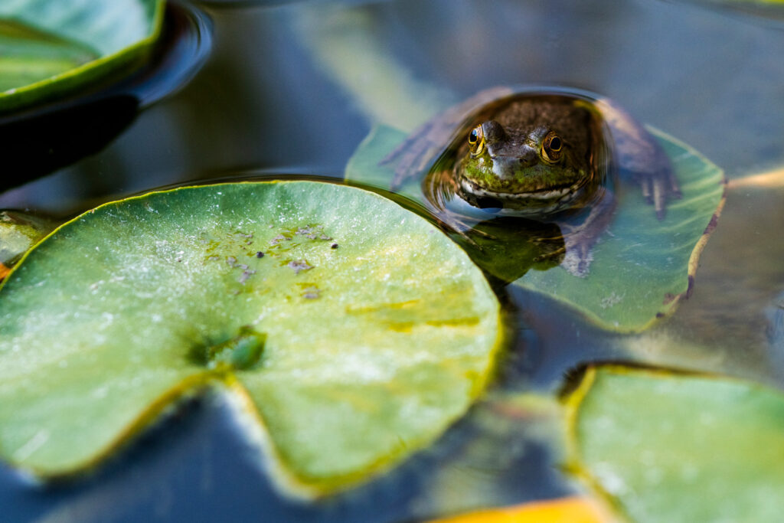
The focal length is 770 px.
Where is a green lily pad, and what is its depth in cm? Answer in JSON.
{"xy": [619, 255], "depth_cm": 22.8}
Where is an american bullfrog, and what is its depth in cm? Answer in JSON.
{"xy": [537, 162], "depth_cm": 25.5}
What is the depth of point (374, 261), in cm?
20.3
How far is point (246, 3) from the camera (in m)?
0.335
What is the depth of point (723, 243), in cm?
23.3
